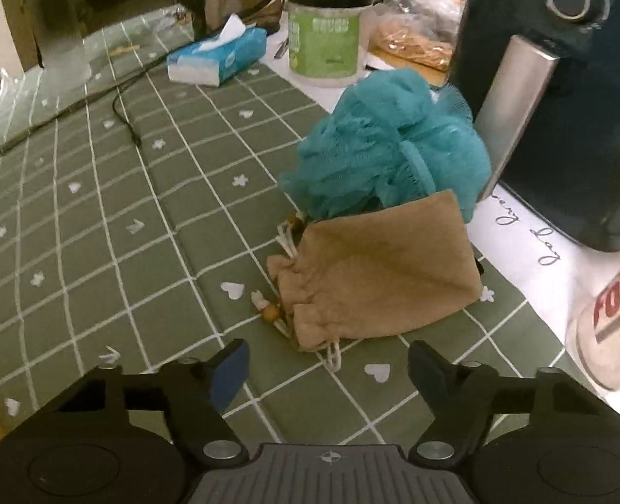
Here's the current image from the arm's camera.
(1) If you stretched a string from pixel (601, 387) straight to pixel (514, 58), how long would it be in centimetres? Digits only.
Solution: 22.1
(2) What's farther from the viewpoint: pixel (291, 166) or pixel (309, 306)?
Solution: pixel (291, 166)
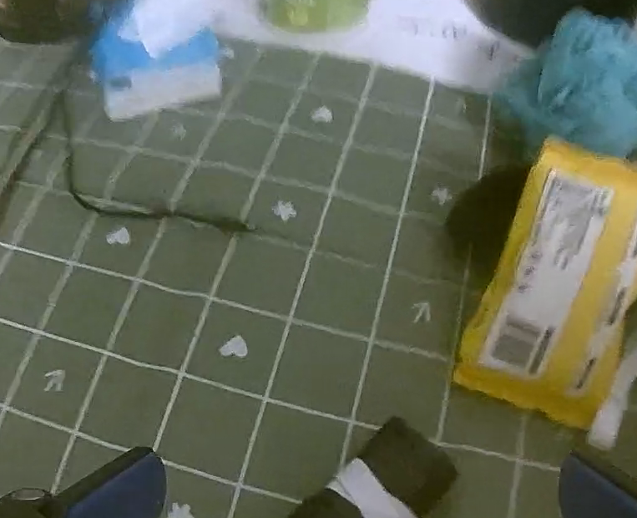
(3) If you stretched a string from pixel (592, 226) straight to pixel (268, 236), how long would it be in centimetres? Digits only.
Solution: 18.5
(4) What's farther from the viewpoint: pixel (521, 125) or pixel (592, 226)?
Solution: pixel (521, 125)
